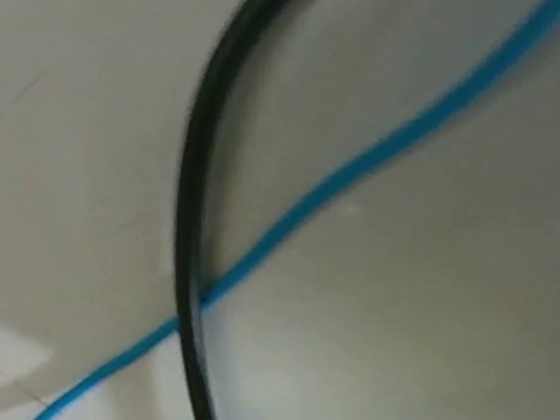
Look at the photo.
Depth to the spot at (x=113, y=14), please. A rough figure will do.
The range from the camera to the spot at (x=113, y=14) is 3 inches.
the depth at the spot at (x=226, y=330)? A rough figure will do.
The spot at (x=226, y=330) appears at a camera distance of 3 inches.
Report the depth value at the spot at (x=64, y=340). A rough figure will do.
From where the picture was taken, the spot at (x=64, y=340) is about 4 inches away.
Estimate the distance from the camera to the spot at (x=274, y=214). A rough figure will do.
The photo places the spot at (x=274, y=214) at a depth of 3 inches.
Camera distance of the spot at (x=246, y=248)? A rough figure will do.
The spot at (x=246, y=248) lies at roughly 3 inches from the camera.
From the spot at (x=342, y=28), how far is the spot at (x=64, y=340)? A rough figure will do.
Between the spot at (x=342, y=28) and the spot at (x=64, y=340), the distance is 2 inches.
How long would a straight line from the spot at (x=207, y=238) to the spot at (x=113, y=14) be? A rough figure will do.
Straight-line distance, the spot at (x=207, y=238) to the spot at (x=113, y=14): 1 inch.
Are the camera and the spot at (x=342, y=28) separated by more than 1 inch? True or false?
True
